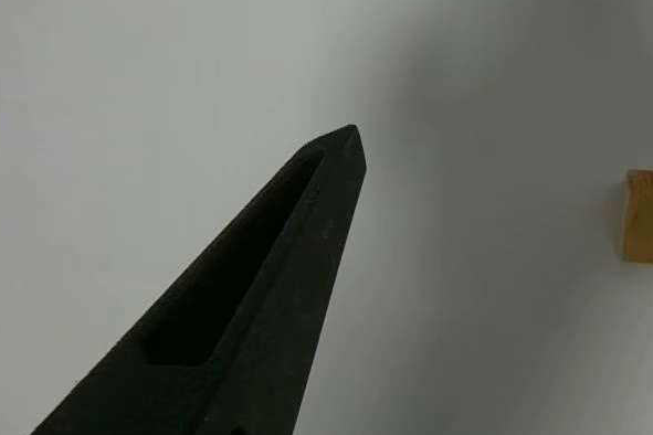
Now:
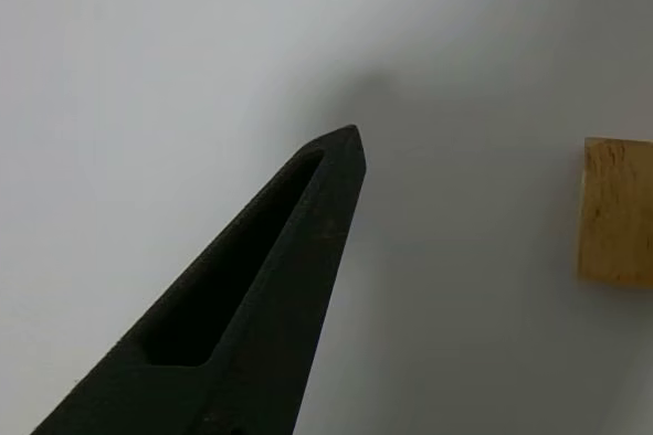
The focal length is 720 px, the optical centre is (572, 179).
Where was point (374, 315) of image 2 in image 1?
[469, 299]
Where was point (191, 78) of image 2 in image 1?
hidden
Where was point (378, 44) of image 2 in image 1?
[475, 108]
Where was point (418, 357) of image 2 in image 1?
[500, 329]
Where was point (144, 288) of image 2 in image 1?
hidden
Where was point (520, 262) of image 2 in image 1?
[575, 260]
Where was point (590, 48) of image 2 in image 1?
[624, 111]
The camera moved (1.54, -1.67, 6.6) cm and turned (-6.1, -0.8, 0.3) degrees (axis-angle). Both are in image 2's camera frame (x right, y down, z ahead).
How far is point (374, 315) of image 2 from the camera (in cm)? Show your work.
In image 1: (469, 299)
Lens distortion: small
Corrected for the turn = (469, 299) rotated by (6.1, 0.8, -0.3) degrees = (481, 222)
Disparity in x = 481 - 374 = 107 px
Pixels from centre = 481 - 572 = -91 px
Depth = (focal length × move right - pixels from centre × move ahead) / disparity = (720 × 1.54 - (-91) × 6.6) / 107 = (1108.8 - (-600.6)) / 107 = 1709.4 / 107 = 16.0 cm
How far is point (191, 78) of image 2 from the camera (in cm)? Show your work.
In image 1: hidden, so can't triangulate
Depth ≈ 16.2 cm
